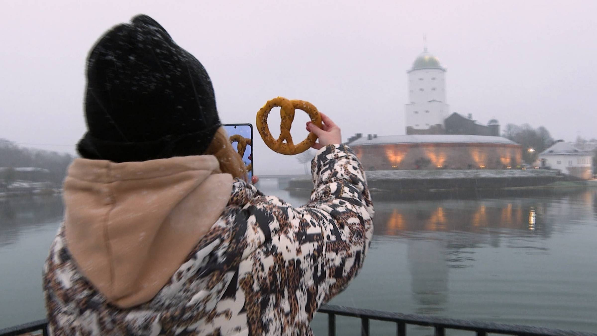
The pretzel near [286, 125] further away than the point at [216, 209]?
yes
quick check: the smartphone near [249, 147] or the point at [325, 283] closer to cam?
the point at [325, 283]
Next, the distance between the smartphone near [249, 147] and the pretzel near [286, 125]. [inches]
approximately 6.2 in
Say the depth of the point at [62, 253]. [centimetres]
approximately 62.9 cm
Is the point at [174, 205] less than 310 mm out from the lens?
no
